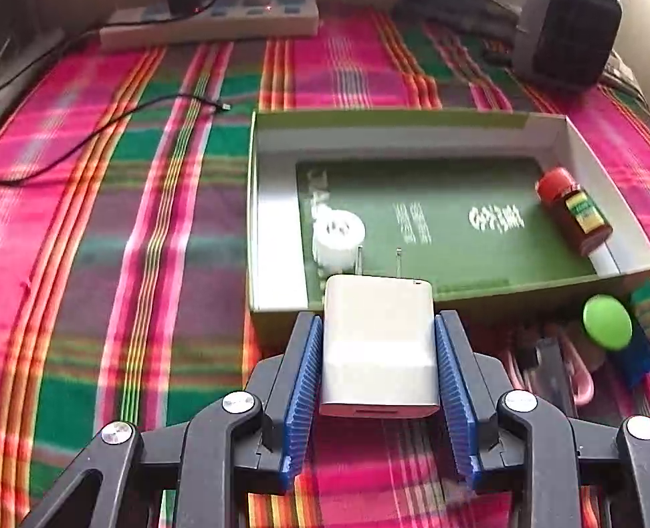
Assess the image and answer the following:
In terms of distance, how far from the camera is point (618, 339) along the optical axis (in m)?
0.171

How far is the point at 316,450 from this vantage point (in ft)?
0.557

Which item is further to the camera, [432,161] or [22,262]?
[432,161]

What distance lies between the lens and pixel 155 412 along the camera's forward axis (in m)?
0.174

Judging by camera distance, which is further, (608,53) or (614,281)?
(608,53)

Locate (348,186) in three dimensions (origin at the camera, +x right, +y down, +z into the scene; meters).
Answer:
(0.015, -0.050, 0.261)

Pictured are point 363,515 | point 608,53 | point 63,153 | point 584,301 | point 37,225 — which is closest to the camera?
point 363,515

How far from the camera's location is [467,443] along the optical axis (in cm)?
7.1

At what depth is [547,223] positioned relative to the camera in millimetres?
250

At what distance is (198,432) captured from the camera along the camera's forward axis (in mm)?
73

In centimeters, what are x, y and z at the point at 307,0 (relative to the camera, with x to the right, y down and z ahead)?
(-2.9, -30.6, 41.3)

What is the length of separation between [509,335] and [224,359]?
0.147m

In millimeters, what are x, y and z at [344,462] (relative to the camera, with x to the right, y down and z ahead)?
(6, 88, 167)

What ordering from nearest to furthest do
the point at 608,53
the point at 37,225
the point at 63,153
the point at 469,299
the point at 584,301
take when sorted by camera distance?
the point at 469,299
the point at 584,301
the point at 37,225
the point at 63,153
the point at 608,53

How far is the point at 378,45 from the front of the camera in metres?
0.401

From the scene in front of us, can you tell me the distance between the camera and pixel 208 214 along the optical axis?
24.4cm

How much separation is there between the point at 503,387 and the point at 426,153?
22.9cm

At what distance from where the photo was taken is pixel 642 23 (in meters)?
0.458

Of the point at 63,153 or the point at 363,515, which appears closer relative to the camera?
the point at 363,515

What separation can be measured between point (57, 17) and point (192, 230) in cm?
48.0

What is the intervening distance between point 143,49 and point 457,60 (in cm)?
35.1

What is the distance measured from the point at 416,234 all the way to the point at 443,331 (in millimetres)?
138

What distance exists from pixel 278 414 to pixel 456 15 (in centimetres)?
54.1
